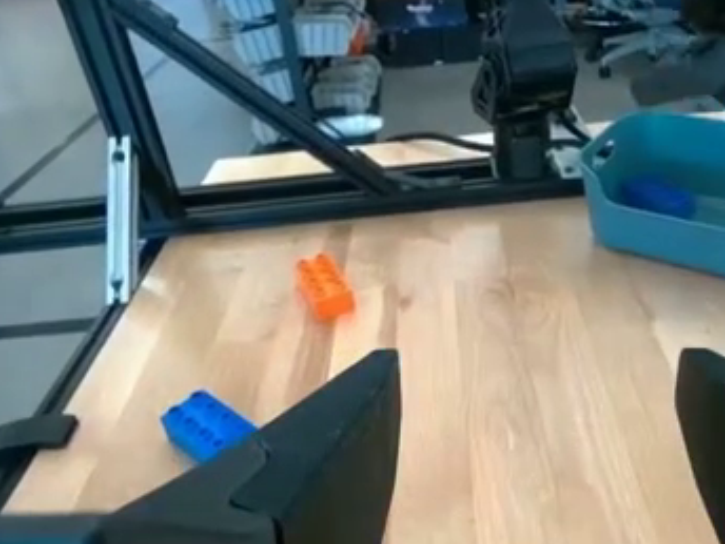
Would you say pixel (x=294, y=76) lies more than 120cm from where the camera is?
A: Yes B: No
A
Could you tell me how far apart pixel (x=294, y=76) and pixel (x=140, y=17) really are?
A: 231cm B: 368cm C: 588cm D: 144cm
A
I need to know: is pixel (x=557, y=507) over 10cm from the camera?
A: Yes B: No
A
How far is pixel (x=140, y=17) from where the picture was taken?
A: 120cm B: 61cm
B
